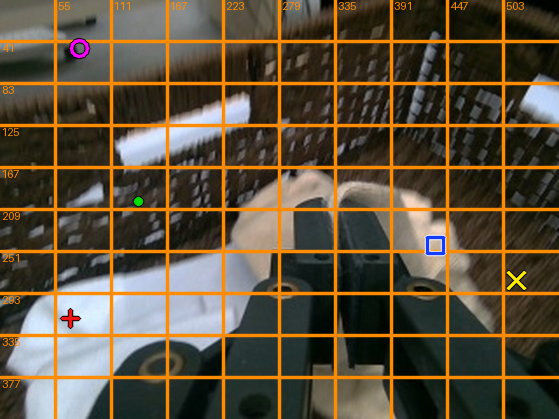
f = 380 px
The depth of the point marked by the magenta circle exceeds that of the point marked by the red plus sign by 1.525 m.
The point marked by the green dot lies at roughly 0.206 m from the camera.
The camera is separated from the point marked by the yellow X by 0.224 m.
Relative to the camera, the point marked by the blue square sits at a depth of 0.214 m.
